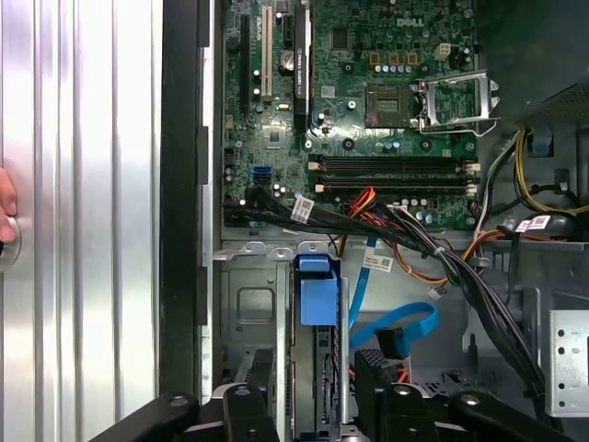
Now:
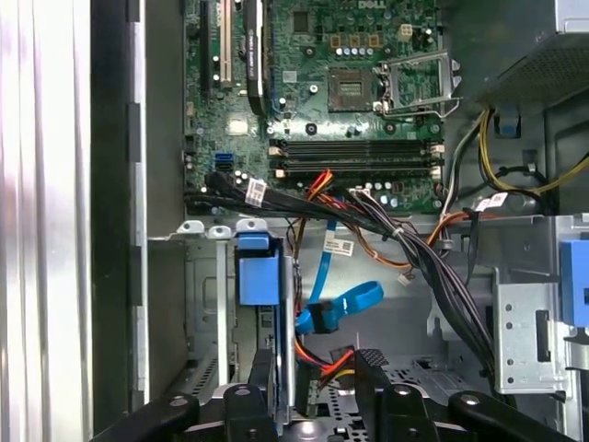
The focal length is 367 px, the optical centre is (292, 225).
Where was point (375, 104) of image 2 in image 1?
[411, 121]
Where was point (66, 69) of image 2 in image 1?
[106, 79]
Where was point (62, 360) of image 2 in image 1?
[96, 366]
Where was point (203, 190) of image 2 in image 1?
[242, 202]
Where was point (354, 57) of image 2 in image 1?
[392, 74]
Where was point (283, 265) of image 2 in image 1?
[341, 287]
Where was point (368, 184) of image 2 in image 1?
[404, 200]
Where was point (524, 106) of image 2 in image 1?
[559, 126]
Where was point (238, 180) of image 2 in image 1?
[277, 194]
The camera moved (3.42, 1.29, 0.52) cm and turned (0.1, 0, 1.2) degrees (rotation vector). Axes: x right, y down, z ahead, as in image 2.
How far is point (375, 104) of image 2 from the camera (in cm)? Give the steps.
Match in image 1: (411, 121)
Lens distortion: small
With the camera's turn undone = (411, 121) rotated by (-0.1, 0, -1.2) degrees = (409, 119)
Parallax in x = 409 - 375 = 34 px
Pixels from centre = 409 - 292 = 117 px
Depth = (focal length · move right - pixels from centre · move ahead) / parallax = (367 · 3.42 - 117 · 0.52) / 34 = (1255.14 - 60.84) / 34 = 1194.3 / 34 = 35.1 cm
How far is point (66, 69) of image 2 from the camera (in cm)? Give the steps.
Match in image 1: (106, 79)
Lens distortion: small
With the camera's turn undone = (106, 79) rotated by (-0.1, 0, -1.2) degrees = (103, 84)
Parallax in x = 103 - 66 = 37 px
Pixels from centre = 103 - 292 = -189 px
Depth = (focal length · move right - pixels from centre · move ahead) / parallax = (367 · 3.42 - (-189) · 0.52) / 37 = (1255.14 - (-98.28)) / 37 = 1353.42 / 37 = 36.6 cm
